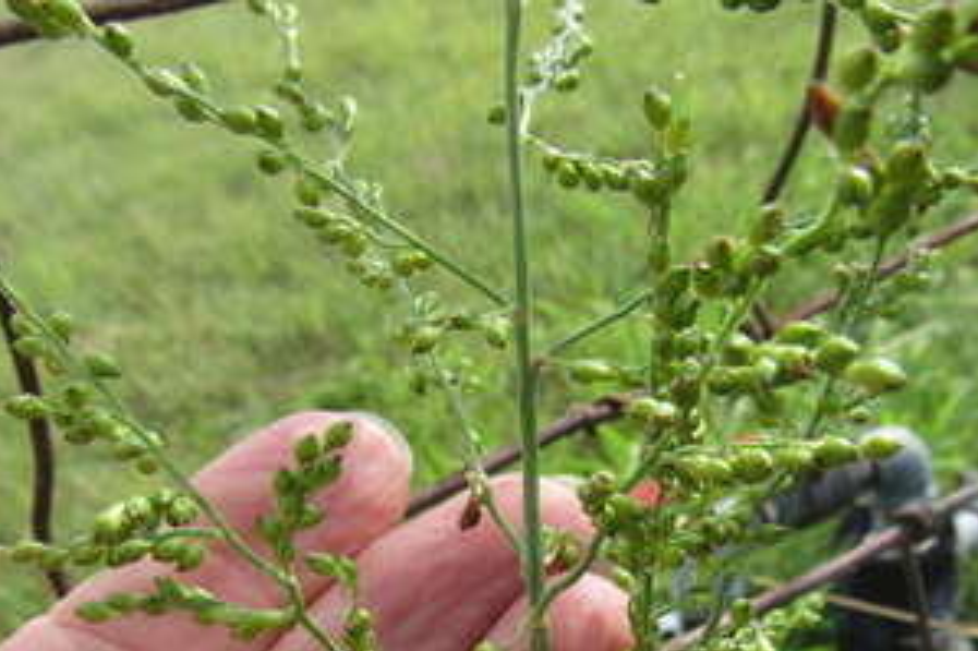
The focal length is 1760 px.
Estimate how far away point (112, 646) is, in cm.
24.1
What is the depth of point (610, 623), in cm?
21.4
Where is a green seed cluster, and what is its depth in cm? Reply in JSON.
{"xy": [125, 538], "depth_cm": 16.6}
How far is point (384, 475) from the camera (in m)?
0.231
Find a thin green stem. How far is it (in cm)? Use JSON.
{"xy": [331, 188], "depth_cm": 16.8}
